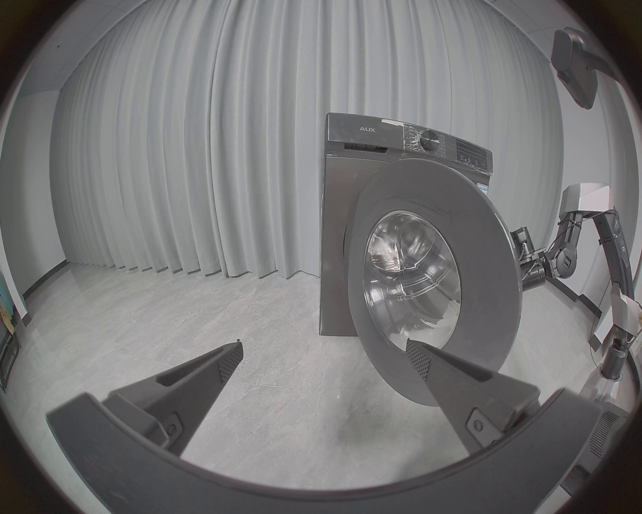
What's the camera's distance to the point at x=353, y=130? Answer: 394 mm
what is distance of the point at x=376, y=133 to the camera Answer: 395 mm
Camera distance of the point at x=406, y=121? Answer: 790 mm
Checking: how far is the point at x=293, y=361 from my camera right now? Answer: 635 mm
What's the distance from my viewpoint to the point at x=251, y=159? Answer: 857 mm
